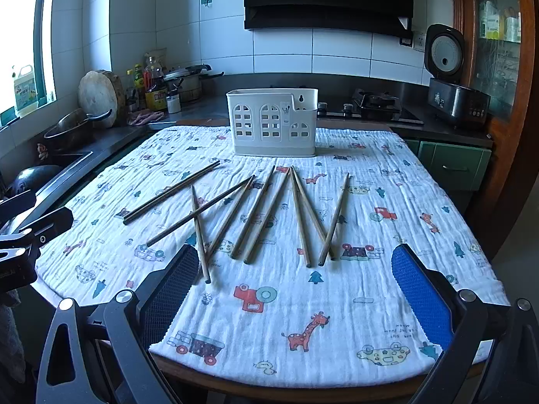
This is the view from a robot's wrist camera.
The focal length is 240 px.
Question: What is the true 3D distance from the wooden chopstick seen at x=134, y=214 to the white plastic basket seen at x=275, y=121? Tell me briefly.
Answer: Estimated: 33.1 cm.

